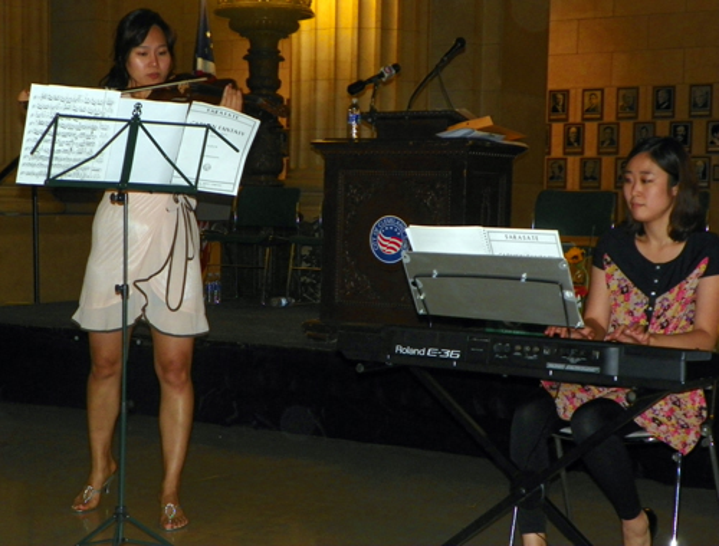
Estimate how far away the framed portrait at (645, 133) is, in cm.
1078.9
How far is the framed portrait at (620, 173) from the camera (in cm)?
1096.9
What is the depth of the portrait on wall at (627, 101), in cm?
1088.3
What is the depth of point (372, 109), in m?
5.203
